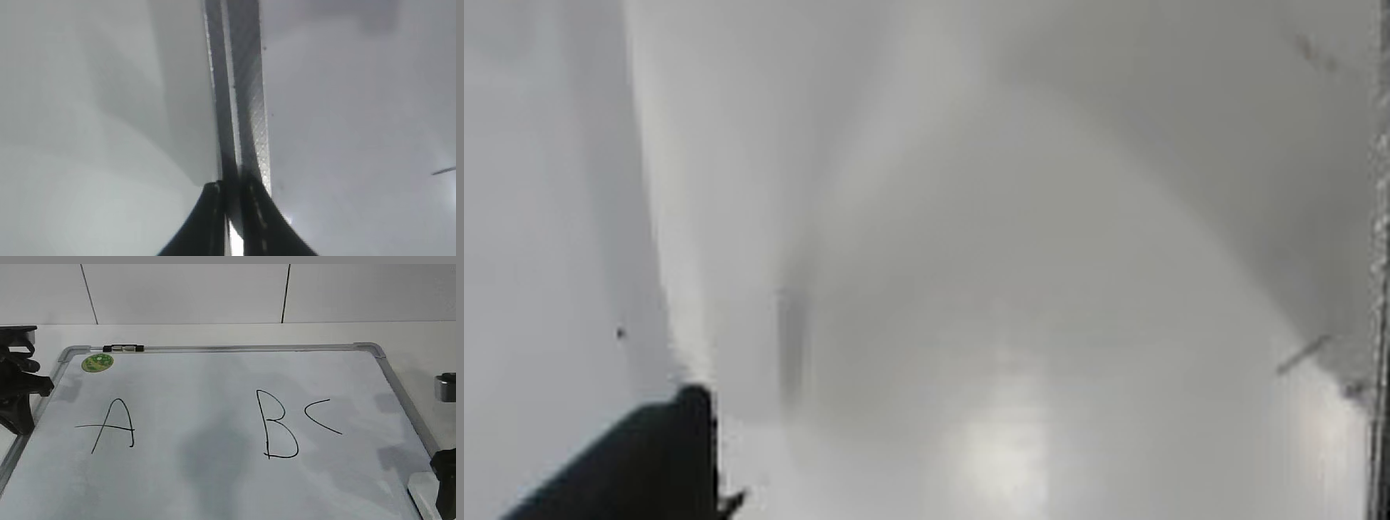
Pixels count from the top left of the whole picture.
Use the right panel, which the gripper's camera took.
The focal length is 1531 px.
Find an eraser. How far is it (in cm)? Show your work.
Pixel: (1009, 267)
Opposite edges: (665, 260), (1372, 260)
Span in pixels = 1372 - 665 = 707 px
True span: about 7.0 cm
Distance from the camera = focal length * true span / span in pixels = 1531 * 7.0 / 707 = 15.2 cm
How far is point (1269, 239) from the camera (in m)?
0.148
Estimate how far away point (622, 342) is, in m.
0.195
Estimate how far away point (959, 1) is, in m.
0.143
